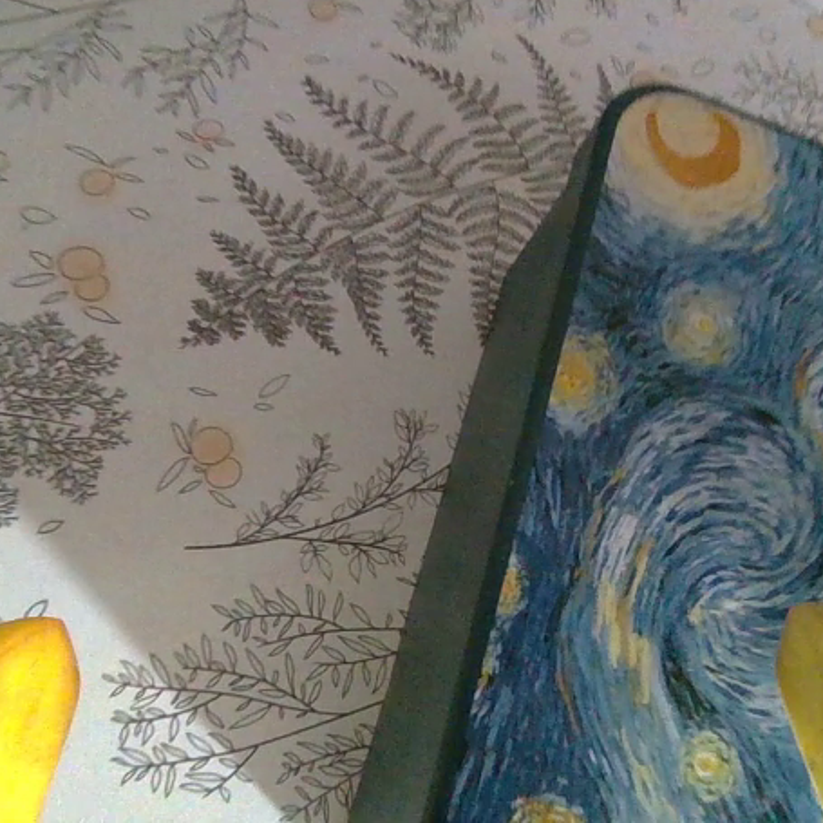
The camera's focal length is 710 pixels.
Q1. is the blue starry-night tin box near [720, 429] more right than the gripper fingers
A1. yes

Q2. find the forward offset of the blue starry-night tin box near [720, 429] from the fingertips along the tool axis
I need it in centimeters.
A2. approximately 3.4 cm

